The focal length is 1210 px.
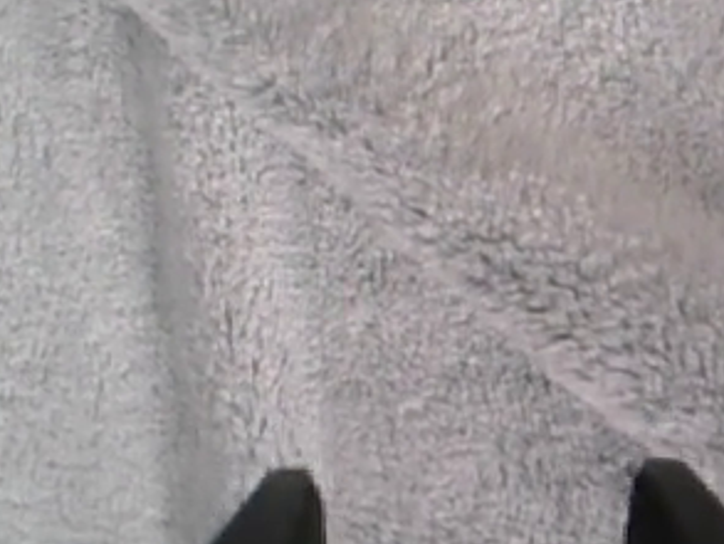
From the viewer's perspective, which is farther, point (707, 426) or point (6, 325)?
point (6, 325)

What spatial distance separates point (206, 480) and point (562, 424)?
0.199ft

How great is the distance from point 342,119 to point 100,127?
44 millimetres

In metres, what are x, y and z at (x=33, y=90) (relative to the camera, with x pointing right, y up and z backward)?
(-0.057, 0.032, -0.219)

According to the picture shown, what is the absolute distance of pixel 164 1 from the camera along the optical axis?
211 mm

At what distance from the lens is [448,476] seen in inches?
7.64

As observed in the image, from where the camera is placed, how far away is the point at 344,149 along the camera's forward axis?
0.200m

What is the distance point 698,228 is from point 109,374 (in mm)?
102

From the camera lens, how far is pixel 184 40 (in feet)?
0.688

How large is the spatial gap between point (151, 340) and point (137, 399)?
10mm

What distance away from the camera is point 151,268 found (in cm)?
21.1

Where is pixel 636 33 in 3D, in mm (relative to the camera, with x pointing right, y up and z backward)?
(43, 37, -185)

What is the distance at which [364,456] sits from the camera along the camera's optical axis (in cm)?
19.9

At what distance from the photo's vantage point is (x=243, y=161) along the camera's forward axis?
20.6cm

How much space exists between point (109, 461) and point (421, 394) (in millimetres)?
56

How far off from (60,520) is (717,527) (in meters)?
0.142

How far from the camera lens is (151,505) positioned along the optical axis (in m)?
0.211

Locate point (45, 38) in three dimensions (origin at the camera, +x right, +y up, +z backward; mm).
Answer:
(-55, 41, -218)

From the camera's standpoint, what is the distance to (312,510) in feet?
0.355
